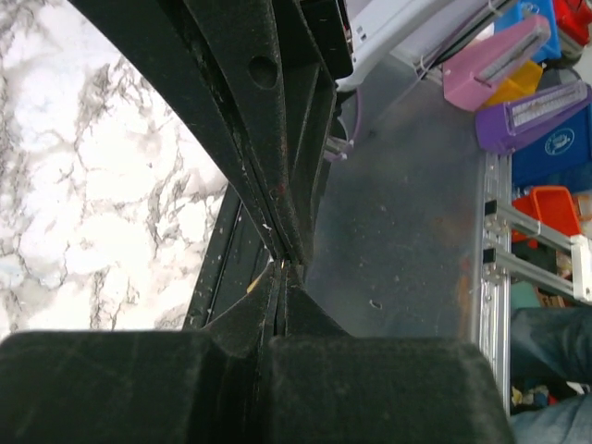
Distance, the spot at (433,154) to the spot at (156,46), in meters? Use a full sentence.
In the real scene, the spot at (433,154) and the spot at (156,46) are separated by 0.731 m, point to point.

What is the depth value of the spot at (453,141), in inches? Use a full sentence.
The camera is separated from the spot at (453,141) by 30.9 in.

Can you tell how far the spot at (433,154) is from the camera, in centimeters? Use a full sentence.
In camera coordinates, the spot at (433,154) has a depth of 74.7 cm.

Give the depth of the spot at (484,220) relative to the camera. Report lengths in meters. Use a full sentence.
The range from the camera to the spot at (484,220) is 0.768 m.

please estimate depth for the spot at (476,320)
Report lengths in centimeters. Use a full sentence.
In this image, the depth of the spot at (476,320) is roughly 69.3 cm.

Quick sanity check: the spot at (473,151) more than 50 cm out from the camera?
Yep.

